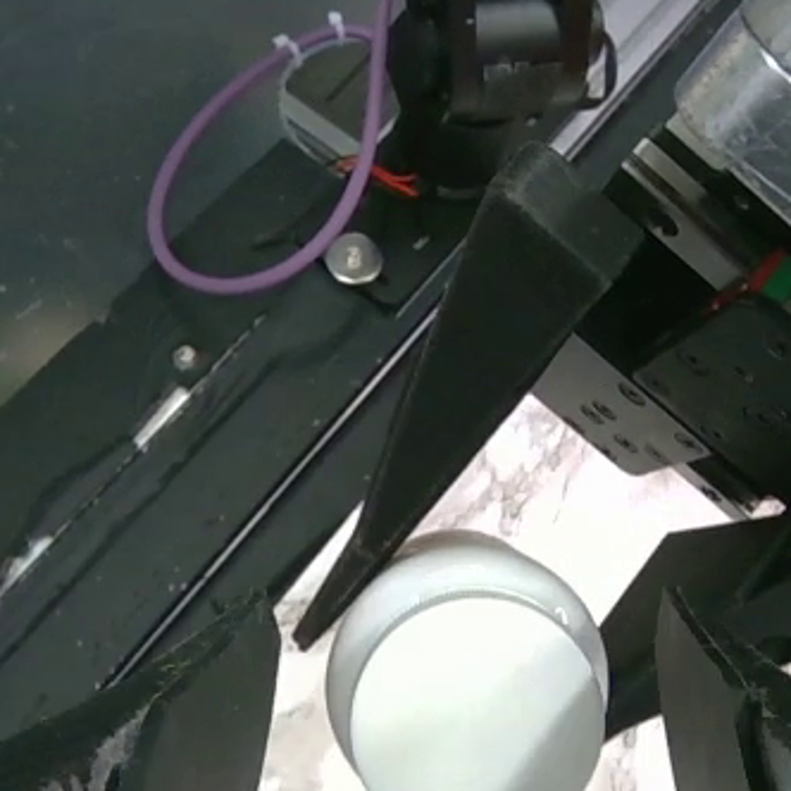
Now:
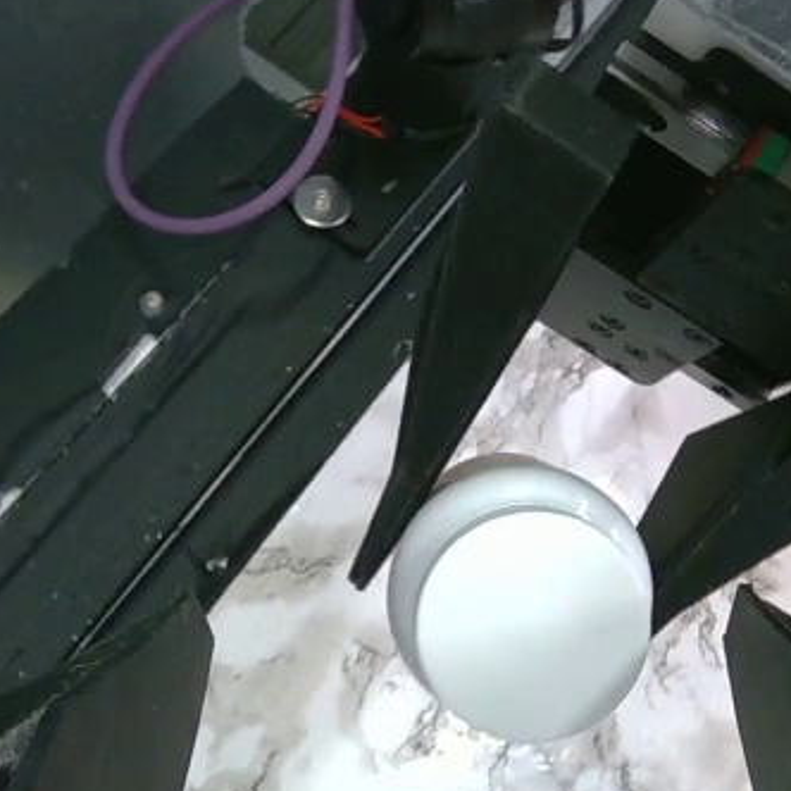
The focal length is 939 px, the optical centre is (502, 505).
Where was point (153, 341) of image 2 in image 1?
[185, 395]
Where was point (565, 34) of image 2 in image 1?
[598, 94]
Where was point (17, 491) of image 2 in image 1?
[48, 540]
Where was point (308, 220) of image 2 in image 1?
[340, 276]
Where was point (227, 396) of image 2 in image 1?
[255, 449]
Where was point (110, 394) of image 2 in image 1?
[141, 445]
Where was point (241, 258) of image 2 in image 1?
[273, 313]
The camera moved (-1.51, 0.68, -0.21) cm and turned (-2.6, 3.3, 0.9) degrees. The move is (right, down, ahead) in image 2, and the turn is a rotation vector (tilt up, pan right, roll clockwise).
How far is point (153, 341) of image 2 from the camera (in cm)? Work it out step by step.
Match in image 1: (185, 395)
Lens distortion: small
Corrected for the turn = (185, 395) rotated by (2.6, -3.3, -0.9) degrees = (119, 354)
Parallax in x = 119 - 153 = -34 px
Pixels from centre = 119 - 502 = -383 px
Depth = (focal length * move right - pixels from centre * move ahead) / parallax = (939 * (-1.51) - (-383) * (-0.21)) / (-34) = (-1417.89 - 80.43) / (-34) = -1498.32 / (-34) = 44.1 cm
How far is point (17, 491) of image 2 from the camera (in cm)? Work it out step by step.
Match in image 1: (48, 540)
Lens distortion: small
Corrected for the turn = (48, 540) rotated by (2.6, -3.3, -0.9) degrees = (-20, 506)
Parallax in x = -20 - 17 = -37 px
Pixels from centre = -20 - 502 = -522 px
Depth = (focal length * move right - pixels from centre * move ahead) / parallax = (939 * (-1.51) - (-522) * (-0.21)) / (-37) = (-1417.89 - 109.62) / (-37) = -1527.51 / (-37) = 41.3 cm
